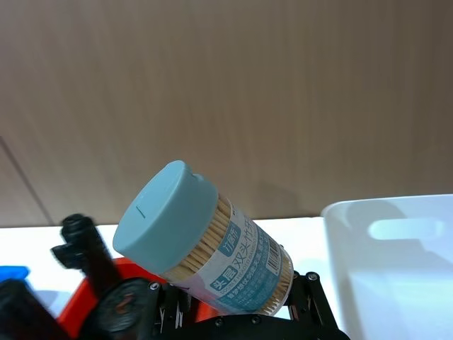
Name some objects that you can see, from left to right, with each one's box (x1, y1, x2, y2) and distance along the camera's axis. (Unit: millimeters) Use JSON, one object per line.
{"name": "red plastic container", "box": [58, 258, 219, 338], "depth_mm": 332}
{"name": "blue plastic object", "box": [113, 161, 218, 274], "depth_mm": 85}
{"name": "white plastic bin", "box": [322, 195, 453, 340], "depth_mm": 345}

